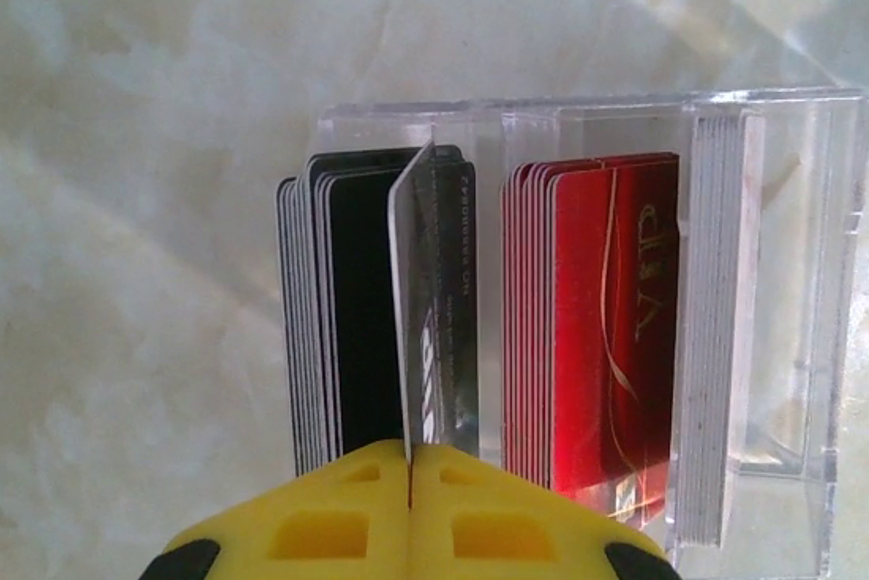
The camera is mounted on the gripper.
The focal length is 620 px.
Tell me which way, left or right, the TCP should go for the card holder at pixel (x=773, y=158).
right

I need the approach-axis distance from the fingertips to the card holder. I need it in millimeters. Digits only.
83

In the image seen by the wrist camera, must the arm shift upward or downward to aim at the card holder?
up

